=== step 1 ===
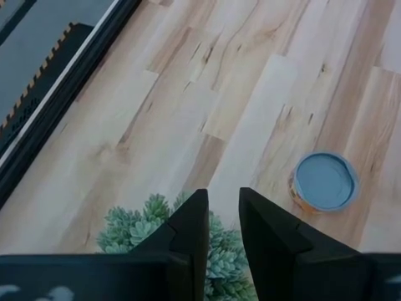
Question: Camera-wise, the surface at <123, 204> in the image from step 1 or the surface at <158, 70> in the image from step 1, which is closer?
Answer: I'd say the surface at <123, 204> in the image from step 1.

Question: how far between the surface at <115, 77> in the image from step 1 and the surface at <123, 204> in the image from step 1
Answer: Around 18.9 cm, point to point.

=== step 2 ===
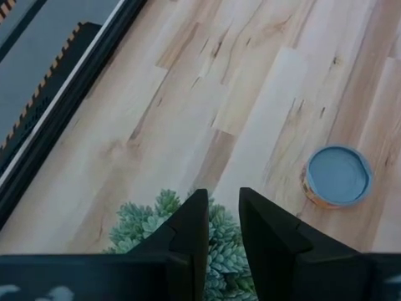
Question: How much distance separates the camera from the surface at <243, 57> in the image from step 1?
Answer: I'd estimate 38.8 cm.

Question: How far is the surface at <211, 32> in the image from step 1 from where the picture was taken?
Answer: About 40.9 cm.

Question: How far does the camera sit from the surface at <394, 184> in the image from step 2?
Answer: Maybe 30.0 cm.

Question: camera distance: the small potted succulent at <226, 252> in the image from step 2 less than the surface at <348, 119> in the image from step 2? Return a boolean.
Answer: true

